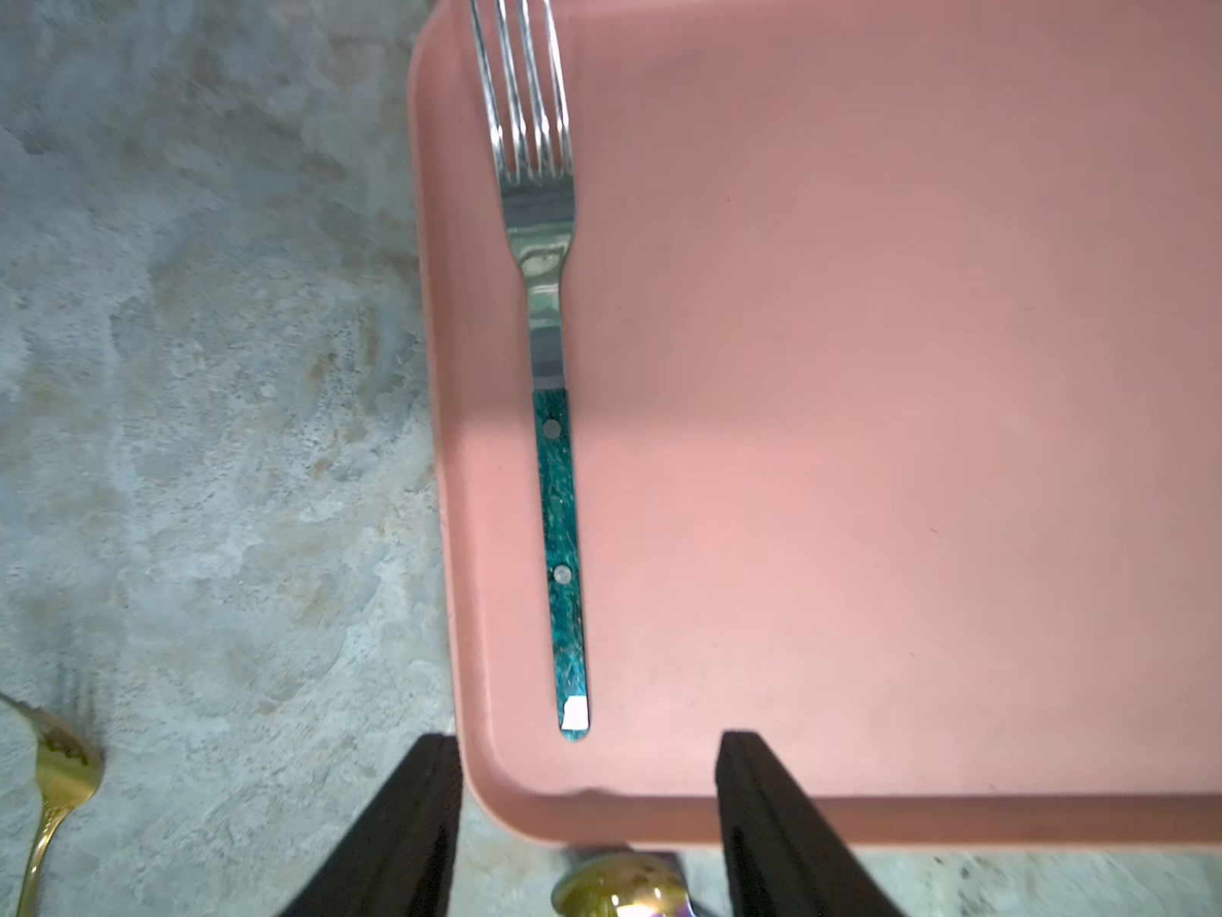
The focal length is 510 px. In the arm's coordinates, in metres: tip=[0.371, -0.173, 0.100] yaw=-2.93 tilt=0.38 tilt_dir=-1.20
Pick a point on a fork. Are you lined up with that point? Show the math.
Fork: pixel (532, 173)
Spot straight below the gripper: (603, 589)
Offset right in the image ≈ -0.023 m
Offset up in the image ≈ 0.131 m
Image right, in the arm's axes = (cos(yaw), sin(yaw)) = (cos(-2.93), sin(-2.93)) = (-0.978, -0.210)
Image up, in the arm's axes = (-sin(yaw), cos(yaw)) = (0.210, -0.978)
Move = offset right · image right + offset up · image up = -0.023 · (-0.978, -0.210) + 0.131 · (0.210, -0.978) = (0.050, -0.123) m
Goal = tip + move = (0.371, -0.173) + (0.050, -0.123) = (0.421, -0.296) m
Distance to move = √(0.050² + (-0.123)²) = 0.133 m
Lined up (within 0.02 m)? 0.133 ≥ 0.02, so no
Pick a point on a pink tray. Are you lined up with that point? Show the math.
Pink tray: pixel (950, 265)
Spot straight below the gripper: (603, 589)
Offset right in the image ≈ 0.111 m
Offset up in the image ≈ 0.103 m
Image right, in the arm's axes = (cos(yaw), sin(yaw)) = (cos(-2.93), sin(-2.93)) = (-0.978, -0.210)
Image up, in the arm's axes = (-sin(yaw), cos(yaw)) = (0.210, -0.978)
Move = offset right · image right + offset up · image up = 0.111 · (-0.978, -0.210) + 0.103 · (0.210, -0.978) = (-0.087, -0.124) m
Goal = tip + move = (0.371, -0.173) + (-0.087, -0.124) = (0.284, -0.297) m
Distance to move = √((-0.087)² + (-0.124)²) = 0.151 m
Lined up (within 0.02 m)? 0.151 ≥ 0.02, so no
